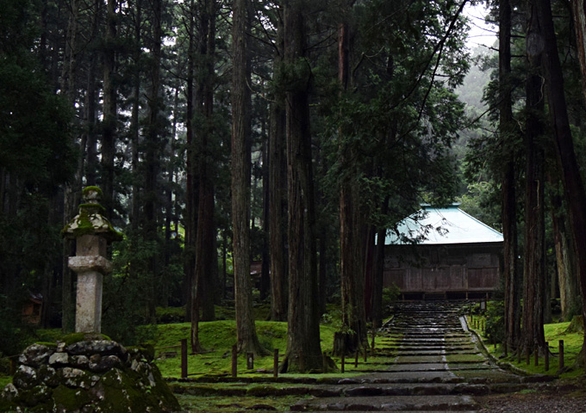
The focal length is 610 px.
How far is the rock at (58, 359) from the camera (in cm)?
714.1
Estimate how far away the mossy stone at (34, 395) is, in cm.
687.5
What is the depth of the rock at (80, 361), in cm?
718.4
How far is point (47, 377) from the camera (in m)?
7.039
